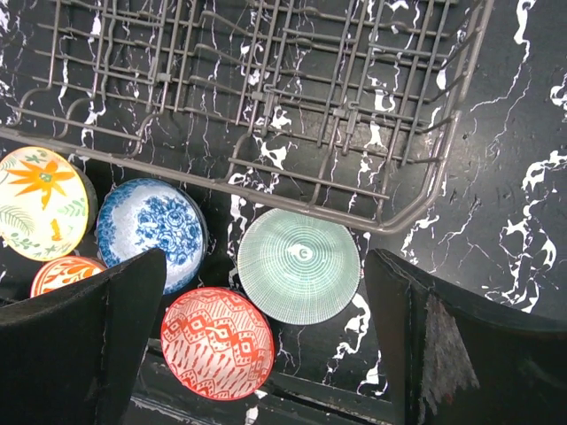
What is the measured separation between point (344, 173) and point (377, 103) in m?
0.075

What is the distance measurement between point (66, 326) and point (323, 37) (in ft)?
1.091

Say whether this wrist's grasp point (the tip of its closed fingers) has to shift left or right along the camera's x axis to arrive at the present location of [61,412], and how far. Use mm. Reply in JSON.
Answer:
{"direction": "left", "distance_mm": 42}

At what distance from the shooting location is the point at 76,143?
406 millimetres

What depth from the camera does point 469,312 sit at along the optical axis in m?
0.078

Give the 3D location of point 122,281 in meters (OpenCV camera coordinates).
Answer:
(-0.049, 0.020, 0.106)

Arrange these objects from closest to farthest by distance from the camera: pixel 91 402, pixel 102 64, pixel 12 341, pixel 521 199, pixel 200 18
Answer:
pixel 12 341 < pixel 91 402 < pixel 521 199 < pixel 200 18 < pixel 102 64

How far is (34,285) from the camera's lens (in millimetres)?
373

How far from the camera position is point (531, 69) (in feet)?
1.015

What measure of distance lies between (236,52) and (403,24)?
16.4 centimetres

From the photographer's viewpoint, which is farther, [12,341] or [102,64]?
[102,64]

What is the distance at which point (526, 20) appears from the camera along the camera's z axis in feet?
1.000

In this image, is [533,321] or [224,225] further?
[224,225]

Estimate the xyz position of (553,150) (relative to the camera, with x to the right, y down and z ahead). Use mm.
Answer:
(246, -59, 314)

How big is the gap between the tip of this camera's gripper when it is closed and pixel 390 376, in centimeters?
6.6

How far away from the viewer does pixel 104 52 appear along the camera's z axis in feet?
1.264

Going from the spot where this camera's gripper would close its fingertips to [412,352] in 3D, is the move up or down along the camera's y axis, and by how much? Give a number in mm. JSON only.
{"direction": "down", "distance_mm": 23}

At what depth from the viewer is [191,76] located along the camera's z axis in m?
0.358

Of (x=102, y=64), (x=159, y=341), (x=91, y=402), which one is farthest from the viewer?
(x=159, y=341)

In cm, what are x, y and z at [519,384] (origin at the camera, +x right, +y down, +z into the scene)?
(4.1, 2.9, 6.0)

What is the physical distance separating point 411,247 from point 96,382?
12.37 inches

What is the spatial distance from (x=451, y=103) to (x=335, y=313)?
224 millimetres

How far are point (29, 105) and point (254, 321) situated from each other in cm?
36.9

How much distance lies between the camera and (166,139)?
38.4cm

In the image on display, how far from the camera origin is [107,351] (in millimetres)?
97

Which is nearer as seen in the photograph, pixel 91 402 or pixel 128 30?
pixel 91 402

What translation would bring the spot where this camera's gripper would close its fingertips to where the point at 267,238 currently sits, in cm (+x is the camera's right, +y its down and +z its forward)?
(-0.8, 0.6, 19.4)
